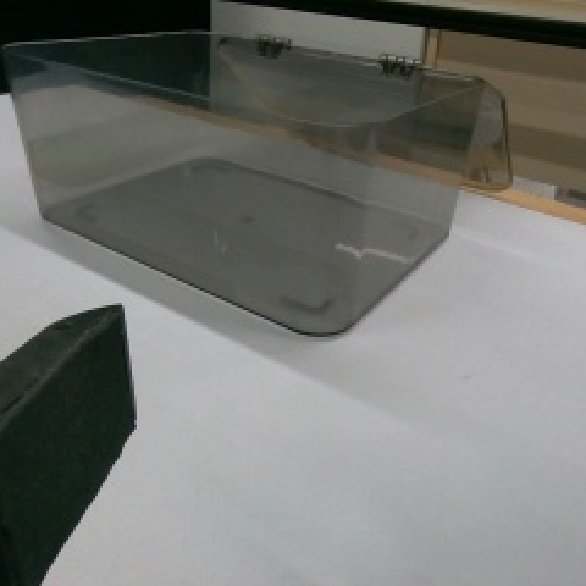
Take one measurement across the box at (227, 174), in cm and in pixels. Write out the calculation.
Real size ≈ 24.9 cm
Edges: (25, 142), (452, 211)
Size in the image = √((452 − 25)² + (211 − 142)²) = 433 px
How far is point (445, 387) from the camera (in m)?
0.22
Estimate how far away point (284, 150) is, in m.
0.21
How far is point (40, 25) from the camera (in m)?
1.35
